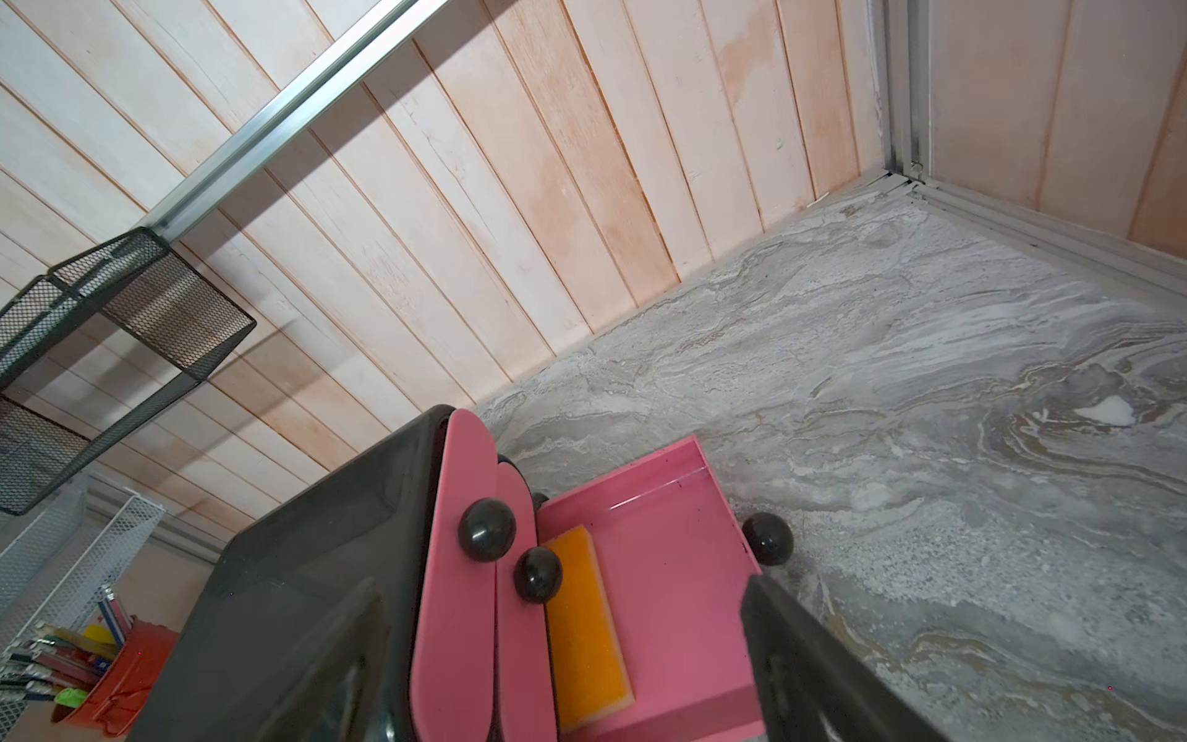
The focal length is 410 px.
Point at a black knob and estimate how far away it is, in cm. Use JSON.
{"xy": [488, 519], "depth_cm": 22.7}
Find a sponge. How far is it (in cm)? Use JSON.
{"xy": [591, 678], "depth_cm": 27.4}
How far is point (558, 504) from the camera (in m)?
0.374
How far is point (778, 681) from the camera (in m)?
0.080
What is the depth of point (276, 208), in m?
0.485
